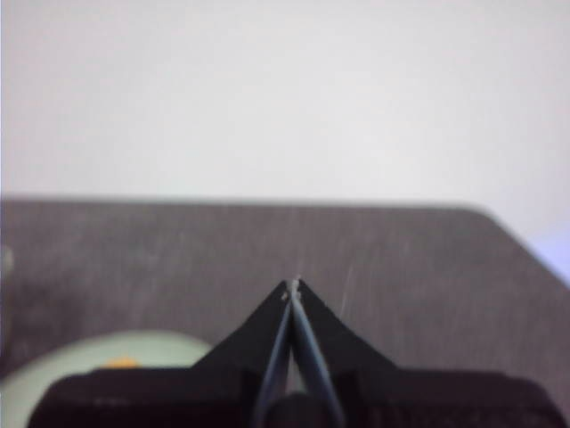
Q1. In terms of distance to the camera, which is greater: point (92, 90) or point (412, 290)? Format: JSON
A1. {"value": "point (92, 90)"}

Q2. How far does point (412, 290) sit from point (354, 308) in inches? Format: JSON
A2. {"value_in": 3.4}

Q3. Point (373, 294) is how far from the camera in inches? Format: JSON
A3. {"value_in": 19.5}

